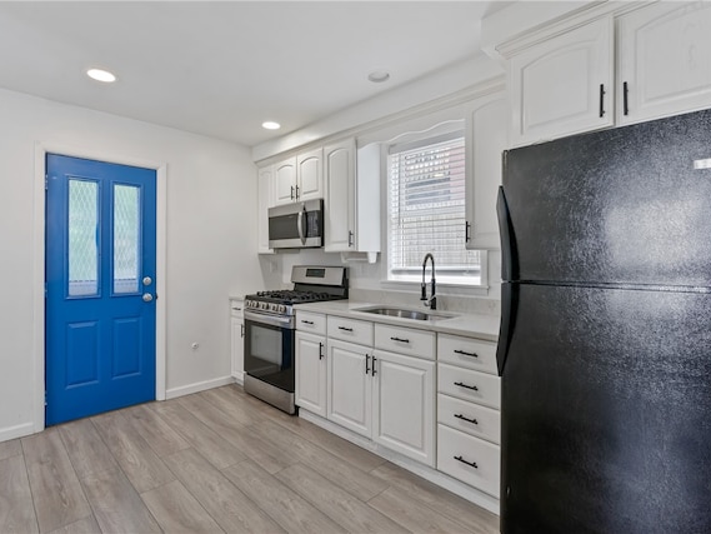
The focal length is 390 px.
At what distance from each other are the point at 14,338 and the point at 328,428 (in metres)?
2.29

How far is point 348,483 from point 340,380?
0.67m

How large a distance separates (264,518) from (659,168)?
214 centimetres

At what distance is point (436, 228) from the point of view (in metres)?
2.98

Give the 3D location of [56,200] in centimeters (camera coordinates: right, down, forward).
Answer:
(-224, -50, 287)

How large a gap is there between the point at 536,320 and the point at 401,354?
105 centimetres

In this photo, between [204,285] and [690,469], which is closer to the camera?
[690,469]

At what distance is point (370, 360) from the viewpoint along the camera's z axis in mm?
2488

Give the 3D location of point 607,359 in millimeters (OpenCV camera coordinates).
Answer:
(781, 287, 1218)

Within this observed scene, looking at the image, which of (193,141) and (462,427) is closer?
(462,427)

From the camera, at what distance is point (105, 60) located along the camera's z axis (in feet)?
7.50

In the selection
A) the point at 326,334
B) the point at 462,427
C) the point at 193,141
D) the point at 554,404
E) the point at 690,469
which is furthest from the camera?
the point at 193,141

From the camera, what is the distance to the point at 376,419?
2448mm

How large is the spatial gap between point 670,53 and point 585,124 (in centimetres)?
33

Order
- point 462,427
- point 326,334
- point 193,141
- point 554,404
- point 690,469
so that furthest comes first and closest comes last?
point 193,141 → point 326,334 → point 462,427 → point 554,404 → point 690,469

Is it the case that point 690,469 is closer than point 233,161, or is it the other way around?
point 690,469

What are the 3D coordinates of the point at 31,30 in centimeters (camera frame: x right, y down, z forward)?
(-169, -123, 199)

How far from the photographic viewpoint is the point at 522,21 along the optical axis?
178 centimetres

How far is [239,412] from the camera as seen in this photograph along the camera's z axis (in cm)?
316

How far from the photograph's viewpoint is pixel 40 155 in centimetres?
277

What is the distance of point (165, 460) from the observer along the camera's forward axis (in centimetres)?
238

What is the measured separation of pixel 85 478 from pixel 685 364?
2.84 m

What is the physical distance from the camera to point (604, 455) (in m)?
1.21
